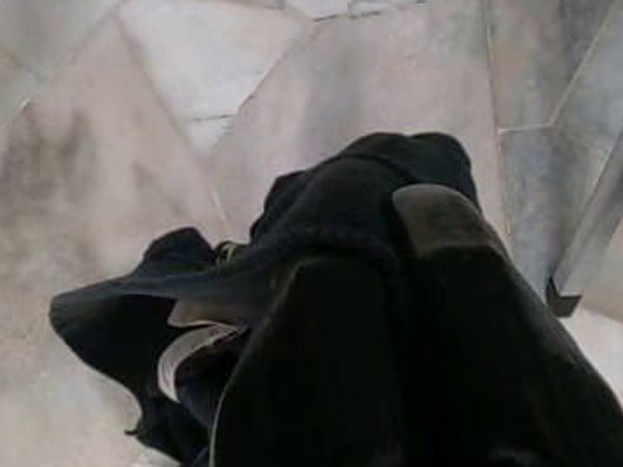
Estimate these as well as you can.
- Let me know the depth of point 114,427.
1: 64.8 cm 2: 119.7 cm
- 1: 64.8 cm
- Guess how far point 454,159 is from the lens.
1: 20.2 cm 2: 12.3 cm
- 2: 12.3 cm
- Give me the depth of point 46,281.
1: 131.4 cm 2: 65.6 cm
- 2: 65.6 cm
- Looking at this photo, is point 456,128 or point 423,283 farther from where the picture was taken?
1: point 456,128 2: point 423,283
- 1: point 456,128
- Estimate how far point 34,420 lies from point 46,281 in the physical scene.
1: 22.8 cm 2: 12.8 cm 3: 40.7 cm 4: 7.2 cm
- 2: 12.8 cm
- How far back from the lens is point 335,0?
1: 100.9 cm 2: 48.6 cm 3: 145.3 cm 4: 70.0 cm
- 4: 70.0 cm
